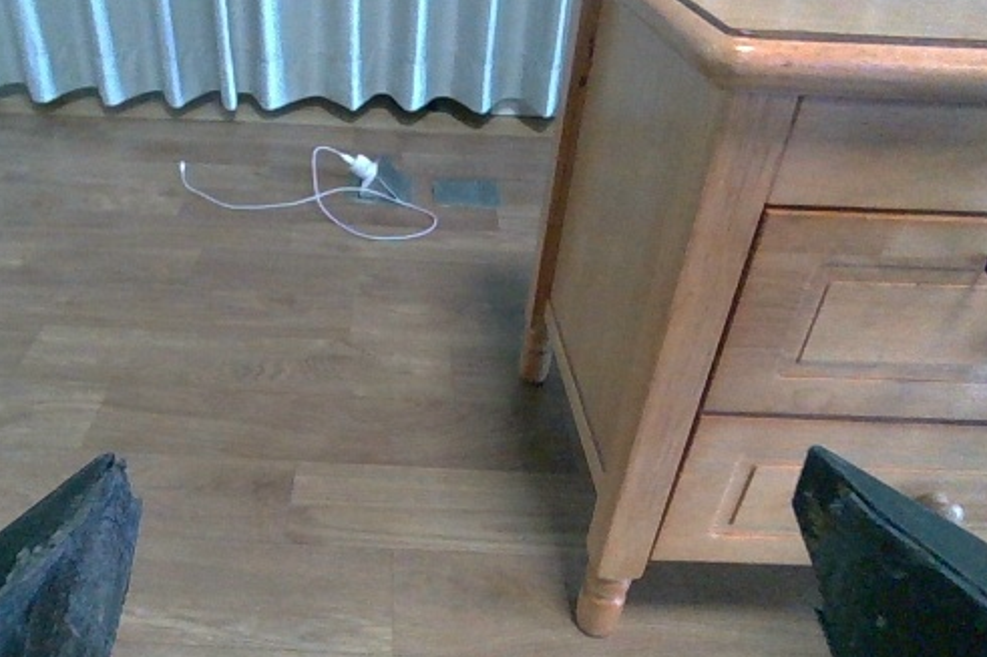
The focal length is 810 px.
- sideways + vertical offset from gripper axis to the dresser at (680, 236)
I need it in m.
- right: 0.168 m, down: 0.122 m
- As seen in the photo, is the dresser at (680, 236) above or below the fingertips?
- above
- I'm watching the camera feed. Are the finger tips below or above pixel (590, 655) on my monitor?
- above
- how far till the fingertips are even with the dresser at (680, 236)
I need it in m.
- 0.354 m
